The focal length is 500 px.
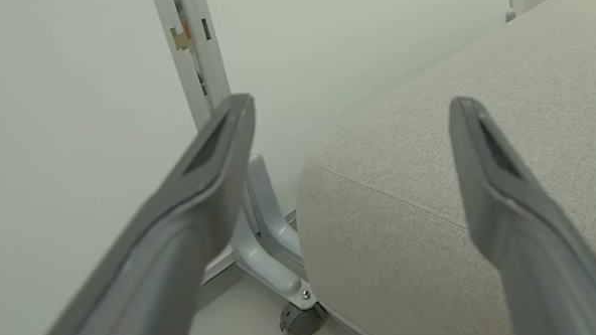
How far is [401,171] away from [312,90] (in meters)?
0.439

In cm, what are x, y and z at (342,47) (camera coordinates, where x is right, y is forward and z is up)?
(9.2, 98.7, 24.5)

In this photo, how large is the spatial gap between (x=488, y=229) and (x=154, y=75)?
739 millimetres

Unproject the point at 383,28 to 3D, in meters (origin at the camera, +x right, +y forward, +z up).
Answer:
(0.187, 1.043, 0.303)

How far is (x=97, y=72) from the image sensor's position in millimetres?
712

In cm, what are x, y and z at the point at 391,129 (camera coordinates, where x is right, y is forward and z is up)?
(12.1, 63.5, 4.9)

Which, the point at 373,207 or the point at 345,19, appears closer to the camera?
the point at 373,207

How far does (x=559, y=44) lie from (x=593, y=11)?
0.559 feet

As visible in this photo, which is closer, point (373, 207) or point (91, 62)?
point (373, 207)

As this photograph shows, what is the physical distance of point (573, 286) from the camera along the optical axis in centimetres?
6.6

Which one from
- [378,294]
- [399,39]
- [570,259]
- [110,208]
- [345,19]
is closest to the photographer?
[570,259]

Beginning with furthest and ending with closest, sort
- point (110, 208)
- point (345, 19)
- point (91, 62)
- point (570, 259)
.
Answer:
1. point (345, 19)
2. point (110, 208)
3. point (91, 62)
4. point (570, 259)

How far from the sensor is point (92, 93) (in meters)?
0.715

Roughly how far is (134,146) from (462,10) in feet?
2.895

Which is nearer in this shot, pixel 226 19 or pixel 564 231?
pixel 564 231

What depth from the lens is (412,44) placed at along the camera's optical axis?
1119mm

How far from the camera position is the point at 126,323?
67 millimetres

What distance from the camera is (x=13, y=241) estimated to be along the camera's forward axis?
709 millimetres

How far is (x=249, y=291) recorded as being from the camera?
0.962m

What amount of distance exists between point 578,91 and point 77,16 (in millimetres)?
667

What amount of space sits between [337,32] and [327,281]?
0.504 meters

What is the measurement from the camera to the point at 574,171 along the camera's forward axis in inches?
18.52

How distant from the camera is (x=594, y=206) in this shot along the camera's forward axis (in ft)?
1.429
